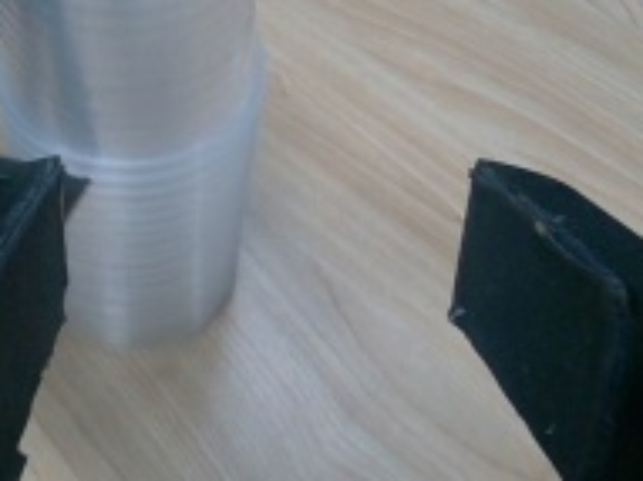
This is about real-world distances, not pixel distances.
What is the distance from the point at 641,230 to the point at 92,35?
0.24 metres

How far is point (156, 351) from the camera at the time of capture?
0.791ft

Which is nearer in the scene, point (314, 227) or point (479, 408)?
point (479, 408)

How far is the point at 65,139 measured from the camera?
163 mm

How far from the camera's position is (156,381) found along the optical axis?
235mm

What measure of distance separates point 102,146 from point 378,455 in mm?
132

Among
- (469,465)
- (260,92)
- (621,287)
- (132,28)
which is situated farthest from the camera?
(469,465)

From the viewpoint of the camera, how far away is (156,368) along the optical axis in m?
0.24

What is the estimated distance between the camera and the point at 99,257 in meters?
0.20

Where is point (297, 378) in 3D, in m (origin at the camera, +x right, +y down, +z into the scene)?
(-0.009, 0.045, 0.245)

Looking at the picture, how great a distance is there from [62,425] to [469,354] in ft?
0.45

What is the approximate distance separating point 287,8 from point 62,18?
22.7cm

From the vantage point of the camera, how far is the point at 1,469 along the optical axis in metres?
0.07

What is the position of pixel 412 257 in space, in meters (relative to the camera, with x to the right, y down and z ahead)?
(0.032, 0.006, 0.281)

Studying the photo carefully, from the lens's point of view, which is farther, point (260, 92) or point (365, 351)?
point (365, 351)

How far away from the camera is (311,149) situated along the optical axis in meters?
0.30

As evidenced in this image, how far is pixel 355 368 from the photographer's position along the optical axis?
0.25 meters

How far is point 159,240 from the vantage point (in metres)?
0.19

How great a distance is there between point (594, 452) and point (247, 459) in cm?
16.0

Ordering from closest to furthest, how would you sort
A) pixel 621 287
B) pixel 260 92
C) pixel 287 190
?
pixel 621 287 → pixel 260 92 → pixel 287 190

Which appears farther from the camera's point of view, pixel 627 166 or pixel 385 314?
pixel 627 166

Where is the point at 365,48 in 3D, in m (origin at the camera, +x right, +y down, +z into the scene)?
(0.019, -0.090, 0.344)

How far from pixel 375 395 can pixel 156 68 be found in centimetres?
13.9
